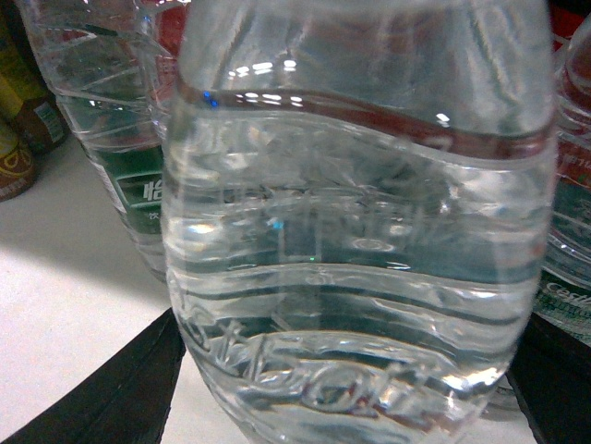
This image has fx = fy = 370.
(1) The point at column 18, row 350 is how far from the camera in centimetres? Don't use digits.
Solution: Twenty-three centimetres
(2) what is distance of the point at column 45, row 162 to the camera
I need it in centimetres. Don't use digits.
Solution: Thirty-five centimetres
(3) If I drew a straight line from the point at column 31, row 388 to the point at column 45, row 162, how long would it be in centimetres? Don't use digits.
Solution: Twenty-three centimetres
